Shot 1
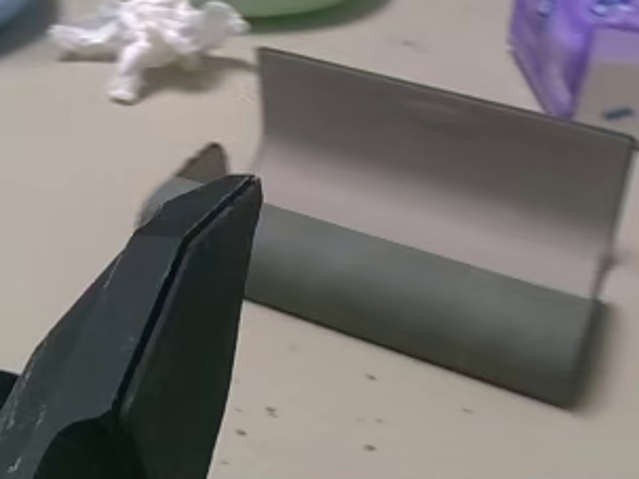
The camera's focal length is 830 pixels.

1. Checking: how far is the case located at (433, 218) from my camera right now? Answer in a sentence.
The depth of the case located at (433, 218) is 329mm.
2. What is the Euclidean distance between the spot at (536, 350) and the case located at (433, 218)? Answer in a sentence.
The direct distance between the spot at (536, 350) and the case located at (433, 218) works out to 92mm.
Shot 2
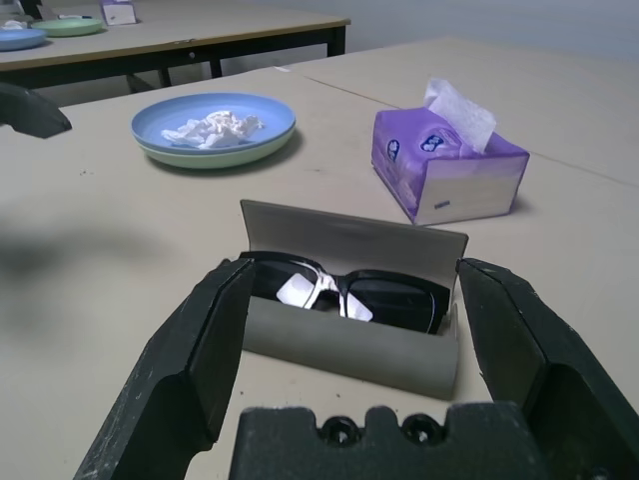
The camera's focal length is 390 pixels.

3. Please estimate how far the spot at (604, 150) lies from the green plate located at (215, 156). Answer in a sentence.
The green plate located at (215, 156) lies at a distance from the spot at (604, 150) of about 464mm.
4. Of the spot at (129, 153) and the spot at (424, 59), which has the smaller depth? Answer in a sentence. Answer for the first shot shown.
Checking the spot at (129, 153) against the spot at (424, 59), the one with less depth is the spot at (129, 153).
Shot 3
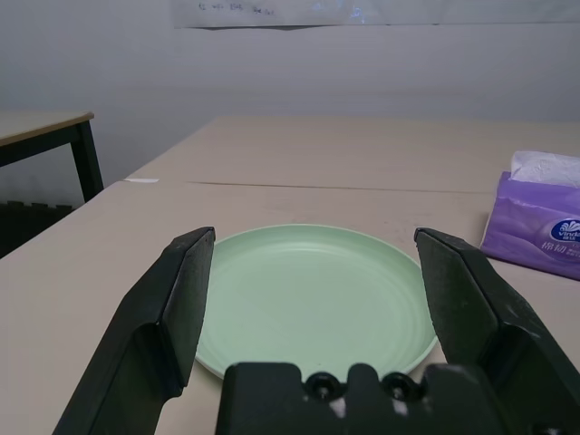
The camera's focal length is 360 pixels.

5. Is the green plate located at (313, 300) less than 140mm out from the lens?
No.
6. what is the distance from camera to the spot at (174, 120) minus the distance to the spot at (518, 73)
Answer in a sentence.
From the viewpoint, the spot at (174, 120) is farther than the spot at (518, 73) by approximately 220mm.
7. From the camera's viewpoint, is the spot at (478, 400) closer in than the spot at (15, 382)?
Yes.
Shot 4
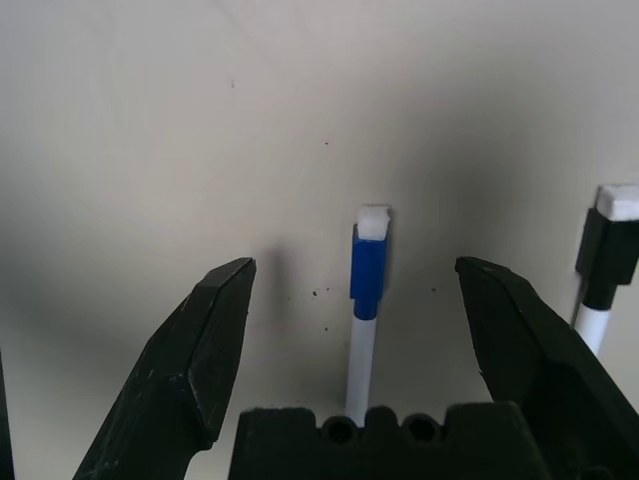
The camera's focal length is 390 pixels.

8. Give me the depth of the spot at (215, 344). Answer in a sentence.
From the viewpoint of this photo, the spot at (215, 344) is 92mm away.
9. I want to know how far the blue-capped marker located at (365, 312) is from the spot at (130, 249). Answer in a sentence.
The blue-capped marker located at (365, 312) and the spot at (130, 249) are 86mm apart.
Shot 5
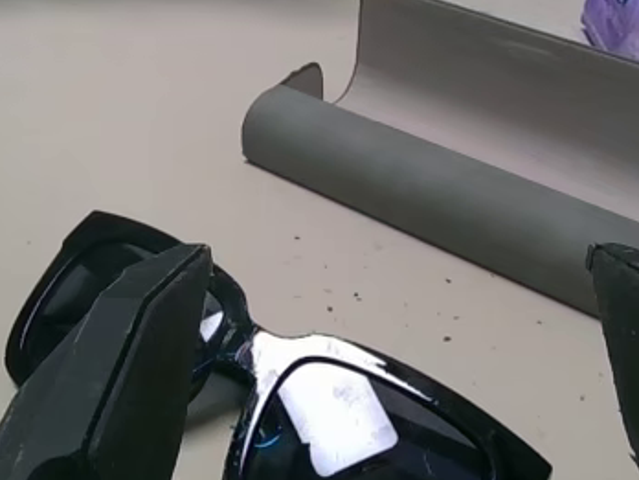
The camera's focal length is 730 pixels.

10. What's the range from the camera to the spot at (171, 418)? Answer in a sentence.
The range from the camera to the spot at (171, 418) is 106mm.
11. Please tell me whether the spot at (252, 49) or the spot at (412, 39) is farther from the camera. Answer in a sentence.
Depth comparison of the spot at (252, 49) and the spot at (412, 39): the farther is the spot at (252, 49).
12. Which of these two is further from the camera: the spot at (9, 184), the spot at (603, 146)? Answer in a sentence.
Of the pair the spot at (9, 184) and the spot at (603, 146), the one farther out is the spot at (603, 146).
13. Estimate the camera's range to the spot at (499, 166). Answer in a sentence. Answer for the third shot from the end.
The range from the camera to the spot at (499, 166) is 606mm.
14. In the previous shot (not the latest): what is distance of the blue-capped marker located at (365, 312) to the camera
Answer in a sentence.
The blue-capped marker located at (365, 312) has a depth from the camera of 136mm.
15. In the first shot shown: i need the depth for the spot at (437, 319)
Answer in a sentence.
The z-distance from the camera to the spot at (437, 319) is 260mm.
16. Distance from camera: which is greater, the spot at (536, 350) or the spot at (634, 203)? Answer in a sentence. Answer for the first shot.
Checking the spot at (536, 350) against the spot at (634, 203), the farther from the camera turns out to be the spot at (634, 203).
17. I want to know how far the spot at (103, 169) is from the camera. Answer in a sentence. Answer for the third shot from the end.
The distance between the camera and the spot at (103, 169) comes out to 1689mm.
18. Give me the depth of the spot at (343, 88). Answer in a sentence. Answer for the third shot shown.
The depth of the spot at (343, 88) is 1429mm.
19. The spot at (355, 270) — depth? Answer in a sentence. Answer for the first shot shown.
The spot at (355, 270) appears at a camera distance of 269mm.
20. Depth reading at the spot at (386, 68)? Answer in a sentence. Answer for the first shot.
Seen from the camera, the spot at (386, 68) lies at a depth of 447mm.
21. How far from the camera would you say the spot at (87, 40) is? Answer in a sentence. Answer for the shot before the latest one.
In camera coordinates, the spot at (87, 40) has a depth of 111mm.
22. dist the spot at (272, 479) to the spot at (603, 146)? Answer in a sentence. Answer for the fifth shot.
distance from the spot at (272, 479) to the spot at (603, 146) is roughly 205mm
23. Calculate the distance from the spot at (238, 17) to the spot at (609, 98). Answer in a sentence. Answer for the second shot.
The vector from the spot at (238, 17) to the spot at (609, 98) has a length of 1304mm.
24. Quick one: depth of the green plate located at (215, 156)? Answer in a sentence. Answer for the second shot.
Along the camera's viewing axis, the green plate located at (215, 156) is 405mm out.
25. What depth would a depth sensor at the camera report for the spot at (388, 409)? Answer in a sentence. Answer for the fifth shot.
From where the picture was taken, the spot at (388, 409) is about 163mm away.
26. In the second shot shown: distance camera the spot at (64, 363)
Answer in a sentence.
From where the picture was taken, the spot at (64, 363) is about 222mm away.
